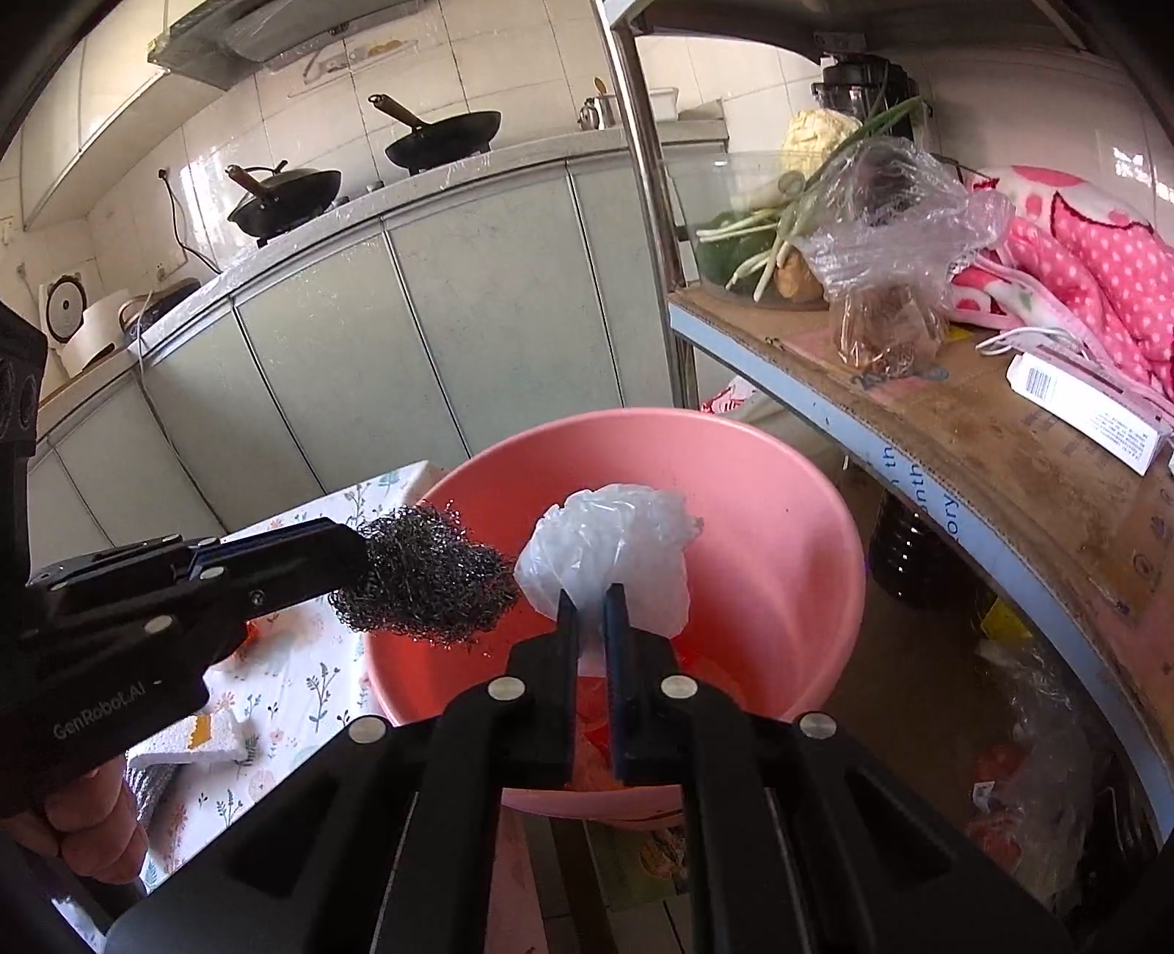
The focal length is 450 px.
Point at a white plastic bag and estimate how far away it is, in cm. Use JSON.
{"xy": [629, 534], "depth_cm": 12.5}
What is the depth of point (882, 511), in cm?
54.7
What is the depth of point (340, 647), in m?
0.22
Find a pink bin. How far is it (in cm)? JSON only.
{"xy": [776, 561], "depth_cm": 24.2}
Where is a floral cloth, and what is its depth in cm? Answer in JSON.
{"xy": [295, 684], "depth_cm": 20.4}
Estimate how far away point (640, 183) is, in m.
0.44
